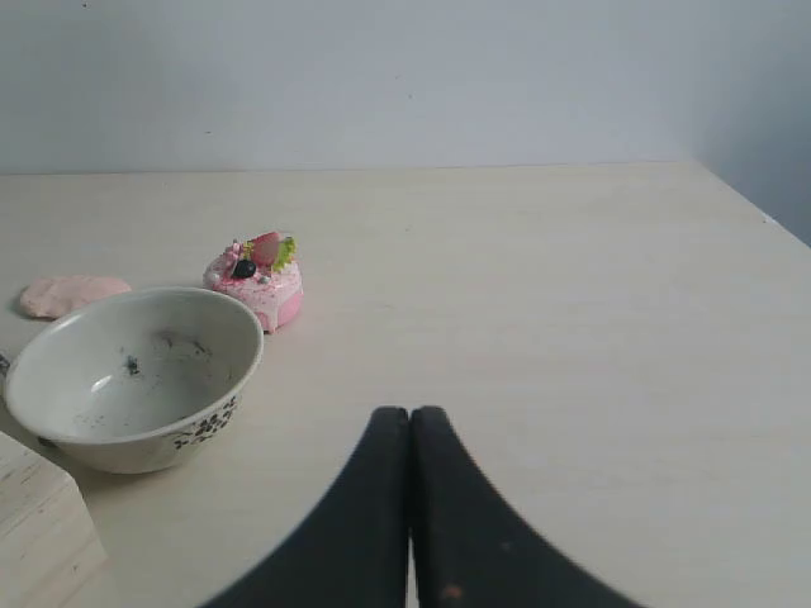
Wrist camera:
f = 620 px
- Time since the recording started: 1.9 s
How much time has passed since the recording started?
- 1.9 seconds have passed since the recording started.
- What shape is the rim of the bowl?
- Round
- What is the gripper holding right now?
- Nothing
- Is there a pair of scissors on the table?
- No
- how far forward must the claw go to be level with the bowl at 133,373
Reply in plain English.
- About 0.232 metres, forward only.
